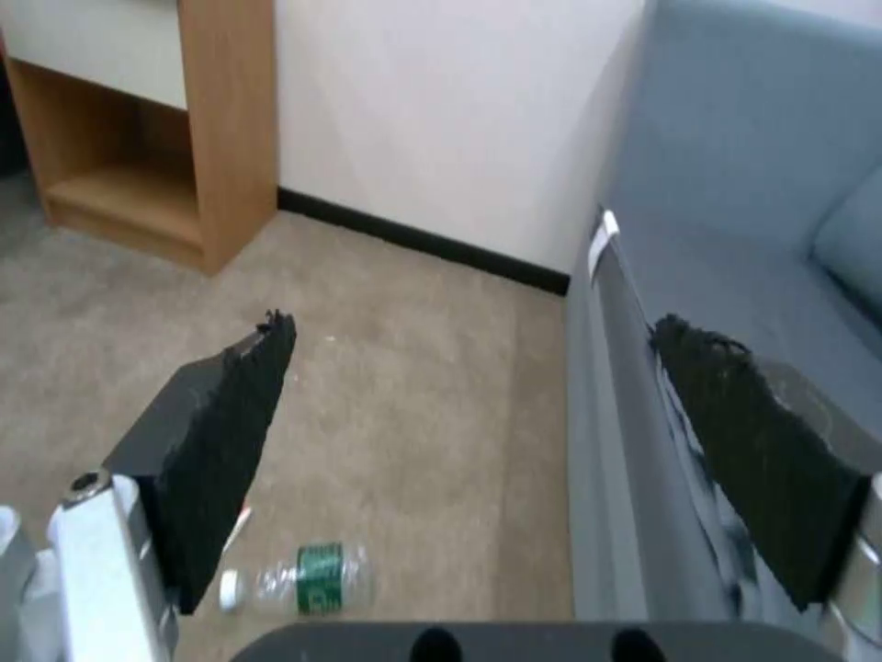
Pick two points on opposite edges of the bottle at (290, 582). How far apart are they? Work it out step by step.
Physical size ~ 19.3 cm
Edge pixels: (220, 590), (372, 573)
Size in pixels = sqrt((372 - 220)**2 + (590 - 573)**2) = 153 px
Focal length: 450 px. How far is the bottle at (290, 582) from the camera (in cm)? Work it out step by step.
Distance from the camera = focal length * physical size / size in pixels = 450 * 19.3 / 153 = 56.8 cm
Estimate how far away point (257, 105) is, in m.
1.058
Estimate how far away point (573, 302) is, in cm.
100.2
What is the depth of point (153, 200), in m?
1.027
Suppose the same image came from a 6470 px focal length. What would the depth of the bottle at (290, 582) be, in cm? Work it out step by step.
Distance from the camera = focal length * physical size / size in pixels = 6470 * 19.3 / 153 = 816.2 cm
